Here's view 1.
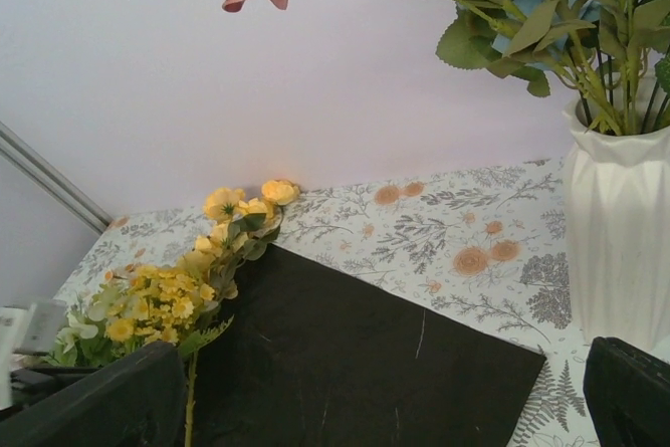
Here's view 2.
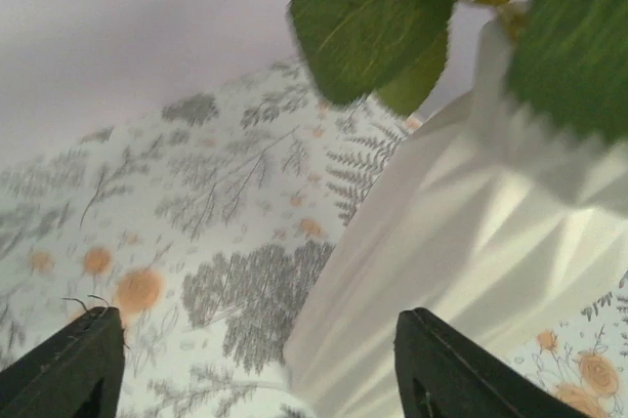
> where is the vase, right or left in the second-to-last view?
right
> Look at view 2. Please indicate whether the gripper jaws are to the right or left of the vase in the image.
left
